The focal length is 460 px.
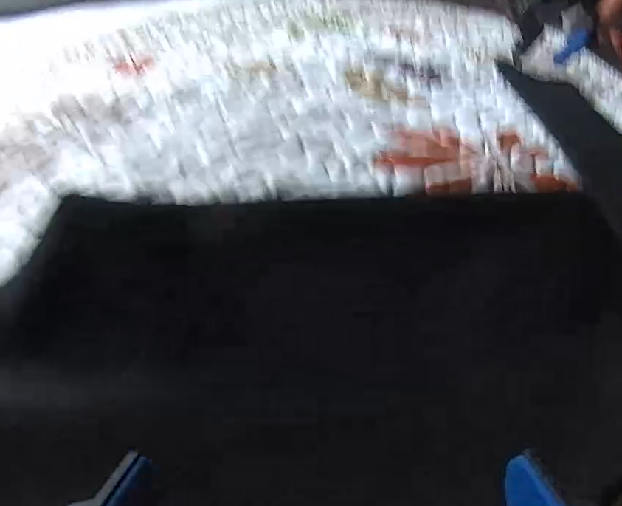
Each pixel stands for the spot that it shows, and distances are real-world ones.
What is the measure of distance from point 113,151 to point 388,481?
0.267m

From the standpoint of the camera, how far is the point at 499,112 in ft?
1.216

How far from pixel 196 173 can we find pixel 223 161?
2.0cm

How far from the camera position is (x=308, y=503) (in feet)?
0.422

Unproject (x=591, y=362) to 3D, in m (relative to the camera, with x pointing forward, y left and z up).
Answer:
(0.177, -0.130, -0.046)

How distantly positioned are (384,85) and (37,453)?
0.377 meters

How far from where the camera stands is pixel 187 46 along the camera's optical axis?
48.1cm

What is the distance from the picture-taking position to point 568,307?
0.202 m

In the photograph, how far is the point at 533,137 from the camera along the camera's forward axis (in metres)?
0.339

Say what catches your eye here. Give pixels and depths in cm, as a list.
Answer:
- bed (219, 95): 35.5 cm
- black pants (330, 368): 16.7 cm

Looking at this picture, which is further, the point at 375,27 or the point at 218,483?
the point at 375,27

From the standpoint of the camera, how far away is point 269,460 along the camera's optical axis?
0.455ft

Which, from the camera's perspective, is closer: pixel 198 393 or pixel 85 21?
pixel 198 393

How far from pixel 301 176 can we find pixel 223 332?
12.2 cm

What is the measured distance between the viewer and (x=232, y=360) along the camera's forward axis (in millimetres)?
166

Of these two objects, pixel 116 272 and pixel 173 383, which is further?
pixel 116 272

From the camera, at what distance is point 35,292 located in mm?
169

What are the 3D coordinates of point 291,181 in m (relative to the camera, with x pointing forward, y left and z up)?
(0.262, 0.011, 0.042)
